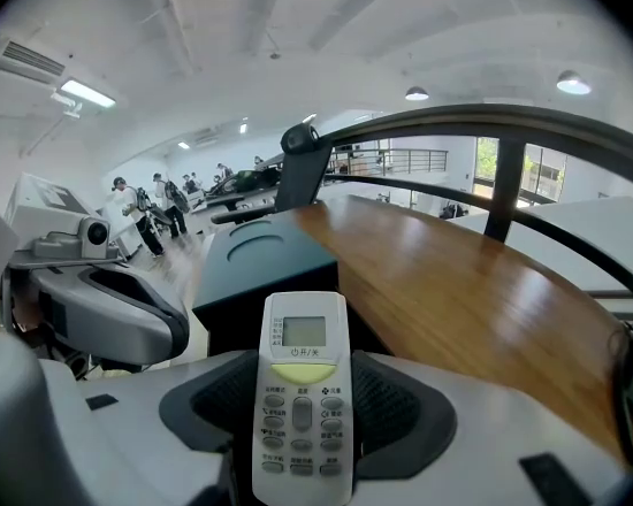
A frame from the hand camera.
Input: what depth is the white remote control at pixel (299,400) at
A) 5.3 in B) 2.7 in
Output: B
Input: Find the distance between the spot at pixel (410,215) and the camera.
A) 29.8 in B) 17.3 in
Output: B
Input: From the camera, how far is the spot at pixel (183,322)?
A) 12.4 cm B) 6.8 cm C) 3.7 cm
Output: B
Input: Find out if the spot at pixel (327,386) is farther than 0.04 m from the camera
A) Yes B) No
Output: A
